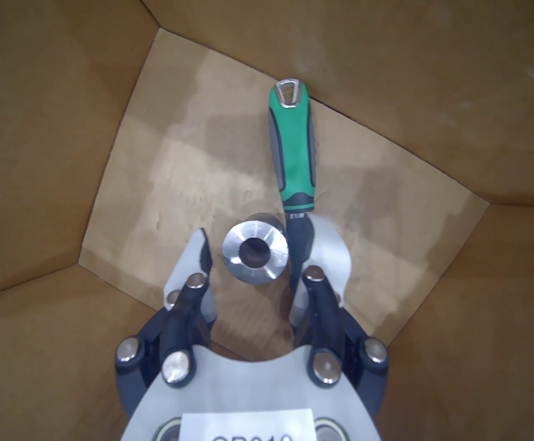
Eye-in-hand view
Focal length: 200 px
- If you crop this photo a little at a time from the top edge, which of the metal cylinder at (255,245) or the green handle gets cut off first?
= the green handle
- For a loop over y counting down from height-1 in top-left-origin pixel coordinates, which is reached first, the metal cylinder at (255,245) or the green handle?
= the metal cylinder
